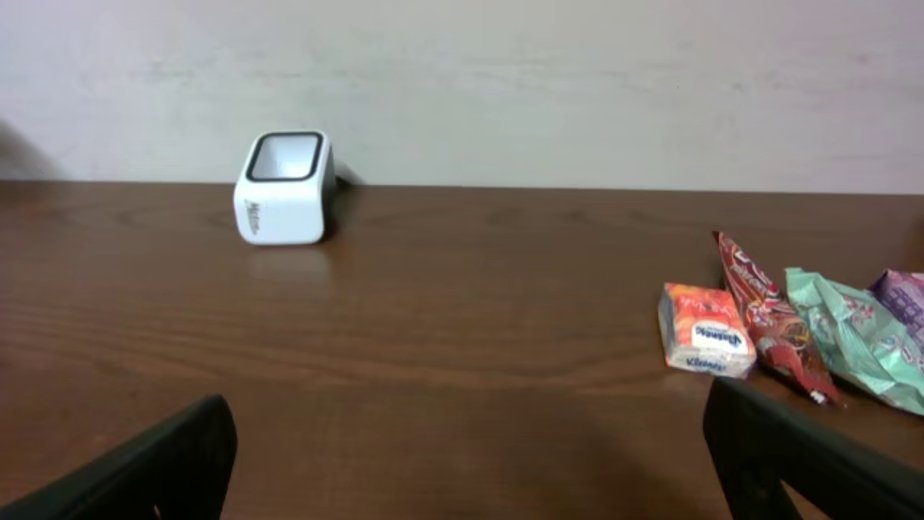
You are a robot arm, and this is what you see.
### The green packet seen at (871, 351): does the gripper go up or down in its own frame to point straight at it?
down

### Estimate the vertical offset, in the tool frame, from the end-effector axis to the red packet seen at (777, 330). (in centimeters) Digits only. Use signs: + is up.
-11.7

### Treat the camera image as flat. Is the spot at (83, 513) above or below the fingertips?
Below.

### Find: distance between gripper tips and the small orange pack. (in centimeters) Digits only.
28.7

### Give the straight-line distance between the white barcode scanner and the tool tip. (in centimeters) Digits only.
42.4

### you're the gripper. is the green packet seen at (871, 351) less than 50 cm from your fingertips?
Yes.

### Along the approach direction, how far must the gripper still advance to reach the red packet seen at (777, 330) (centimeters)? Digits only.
21.6

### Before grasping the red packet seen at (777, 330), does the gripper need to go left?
No.

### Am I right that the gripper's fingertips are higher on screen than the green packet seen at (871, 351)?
No.

